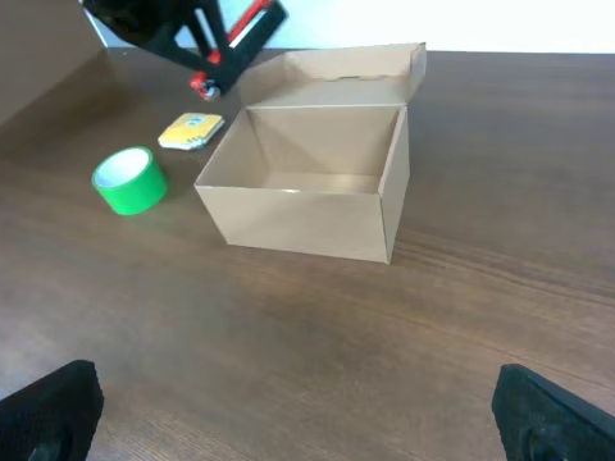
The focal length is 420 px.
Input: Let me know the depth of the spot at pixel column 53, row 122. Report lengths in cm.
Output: 83.7 cm.
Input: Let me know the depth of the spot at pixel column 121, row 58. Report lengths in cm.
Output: 98.5 cm.
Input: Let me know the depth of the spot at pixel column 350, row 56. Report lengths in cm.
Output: 55.7 cm.
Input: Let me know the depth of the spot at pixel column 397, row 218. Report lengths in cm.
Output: 45.8 cm.
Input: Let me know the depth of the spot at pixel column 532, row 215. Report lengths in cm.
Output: 43.0 cm.
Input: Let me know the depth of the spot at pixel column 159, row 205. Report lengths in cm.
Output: 57.7 cm.
